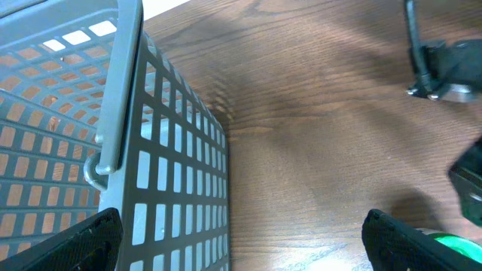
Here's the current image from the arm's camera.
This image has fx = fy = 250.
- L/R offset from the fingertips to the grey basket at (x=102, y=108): left by 7.7cm
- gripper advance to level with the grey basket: 5.7cm
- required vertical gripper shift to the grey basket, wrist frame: up by 2.7cm
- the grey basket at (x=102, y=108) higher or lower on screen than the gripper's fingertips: higher
